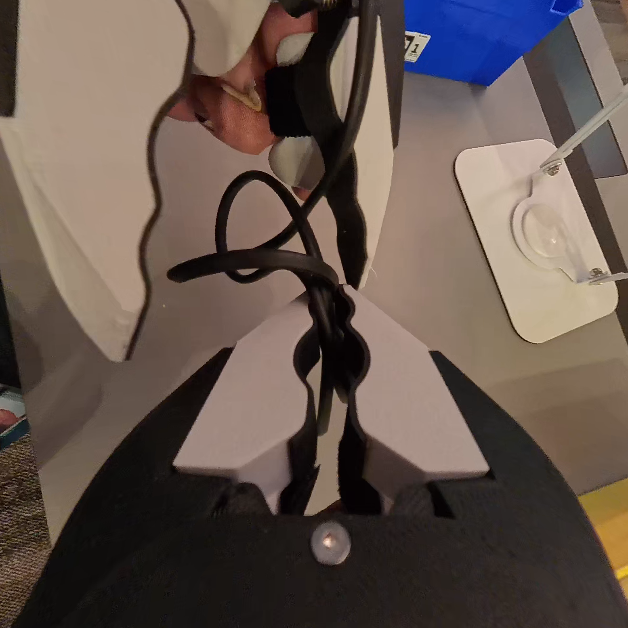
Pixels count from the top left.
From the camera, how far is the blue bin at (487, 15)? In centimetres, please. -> The blue bin at (487, 15) sits about 29.8cm away.
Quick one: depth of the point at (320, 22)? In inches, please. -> It's 4.1in away.
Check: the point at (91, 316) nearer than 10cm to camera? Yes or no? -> yes
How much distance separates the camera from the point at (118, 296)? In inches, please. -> Roughly 3.1in from the viewpoint.
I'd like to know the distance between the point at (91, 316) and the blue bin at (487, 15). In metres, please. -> Best guess: 0.410m.
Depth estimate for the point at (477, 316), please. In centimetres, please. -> The depth is 32.4cm.
